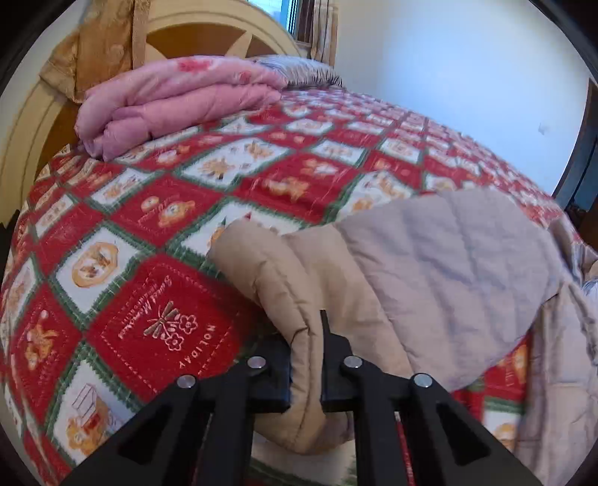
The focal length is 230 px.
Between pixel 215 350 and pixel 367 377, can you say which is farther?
pixel 215 350

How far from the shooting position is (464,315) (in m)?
0.124

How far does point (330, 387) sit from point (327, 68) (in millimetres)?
1423

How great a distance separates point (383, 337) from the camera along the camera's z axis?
0.107 meters

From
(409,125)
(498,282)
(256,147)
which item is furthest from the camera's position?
(409,125)

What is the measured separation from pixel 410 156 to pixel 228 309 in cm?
40.4

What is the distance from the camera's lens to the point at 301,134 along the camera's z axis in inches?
14.81

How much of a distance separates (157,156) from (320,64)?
1.164m

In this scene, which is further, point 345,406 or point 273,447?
point 273,447

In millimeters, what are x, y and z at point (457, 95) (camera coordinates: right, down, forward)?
(1315, -1363, 1229)

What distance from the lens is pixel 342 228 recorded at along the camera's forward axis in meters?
0.153

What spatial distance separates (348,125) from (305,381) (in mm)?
512

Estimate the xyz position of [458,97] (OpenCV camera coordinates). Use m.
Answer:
(1.323, -1.352, 1.235)

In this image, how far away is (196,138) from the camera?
321 millimetres

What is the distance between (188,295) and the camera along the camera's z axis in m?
0.135

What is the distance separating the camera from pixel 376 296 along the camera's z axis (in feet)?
0.400

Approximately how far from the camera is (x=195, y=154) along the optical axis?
27.5cm
